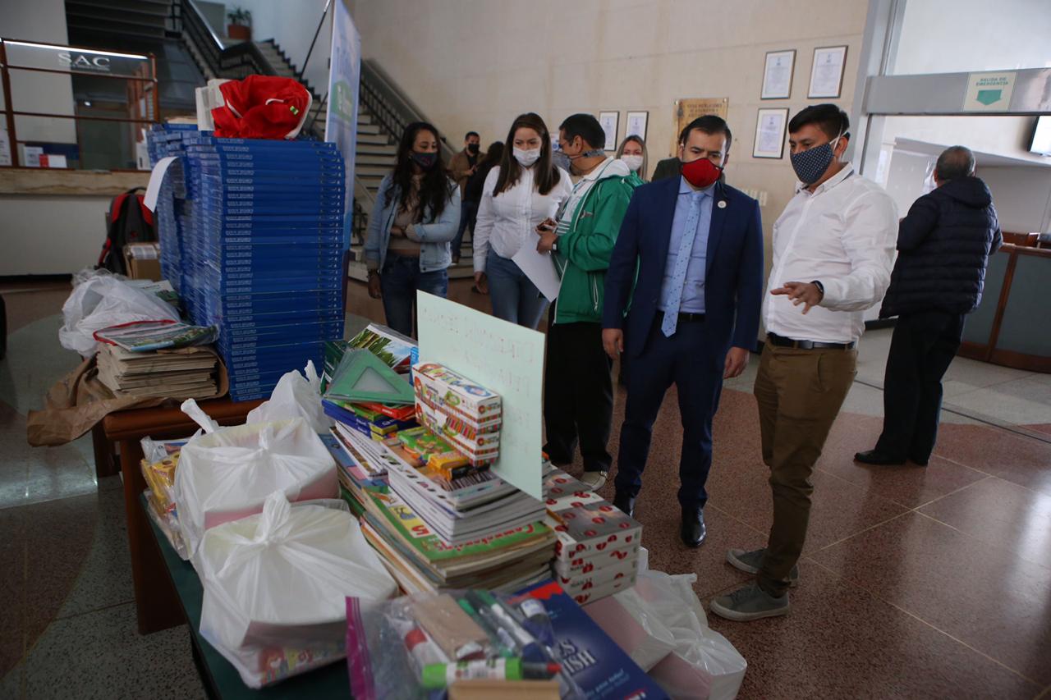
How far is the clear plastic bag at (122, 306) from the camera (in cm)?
186.0
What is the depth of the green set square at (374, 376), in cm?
125.9
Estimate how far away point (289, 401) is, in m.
1.370
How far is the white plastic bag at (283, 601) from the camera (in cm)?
87.7
